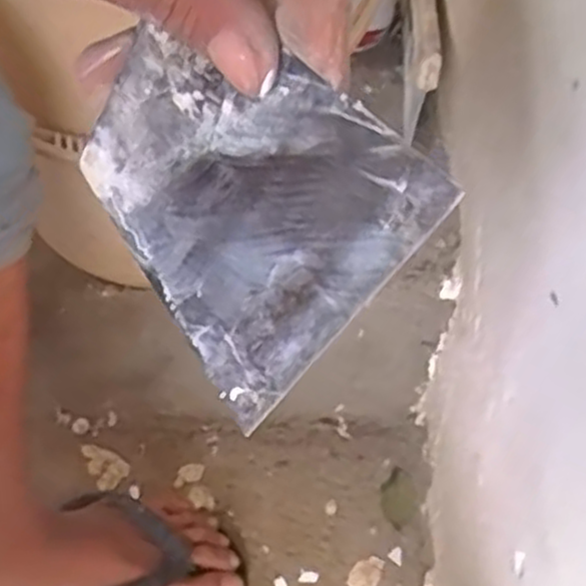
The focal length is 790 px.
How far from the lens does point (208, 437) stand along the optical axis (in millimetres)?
713

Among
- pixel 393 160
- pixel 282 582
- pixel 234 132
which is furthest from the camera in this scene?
pixel 282 582

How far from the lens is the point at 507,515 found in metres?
0.469

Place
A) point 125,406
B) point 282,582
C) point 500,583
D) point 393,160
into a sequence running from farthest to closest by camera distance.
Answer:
point 125,406 > point 282,582 > point 500,583 > point 393,160

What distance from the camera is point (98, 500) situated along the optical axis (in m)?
0.643

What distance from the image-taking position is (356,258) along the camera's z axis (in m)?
0.189

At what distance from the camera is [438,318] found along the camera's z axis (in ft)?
2.078

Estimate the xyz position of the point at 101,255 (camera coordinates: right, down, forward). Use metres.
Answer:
(-0.138, -0.027, 0.566)

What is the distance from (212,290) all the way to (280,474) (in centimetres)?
50.5

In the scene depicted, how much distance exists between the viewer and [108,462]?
0.705 metres

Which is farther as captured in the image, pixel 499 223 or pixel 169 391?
pixel 169 391

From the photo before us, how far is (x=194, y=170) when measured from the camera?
0.702ft

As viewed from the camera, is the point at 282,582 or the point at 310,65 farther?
the point at 282,582

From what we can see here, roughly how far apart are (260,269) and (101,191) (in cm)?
6.4

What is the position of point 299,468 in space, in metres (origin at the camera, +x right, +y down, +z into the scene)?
(0.005, 0.155, 0.707)

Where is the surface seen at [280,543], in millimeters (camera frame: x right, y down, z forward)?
(-10, 209, 667)

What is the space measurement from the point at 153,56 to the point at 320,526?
1.764 ft

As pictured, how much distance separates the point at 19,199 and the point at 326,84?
240 millimetres

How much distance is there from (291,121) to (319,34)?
0.024 metres

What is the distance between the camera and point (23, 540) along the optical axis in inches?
21.44

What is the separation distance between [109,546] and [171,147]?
0.462 meters

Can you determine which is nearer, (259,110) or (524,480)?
(259,110)

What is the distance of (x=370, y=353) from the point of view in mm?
664
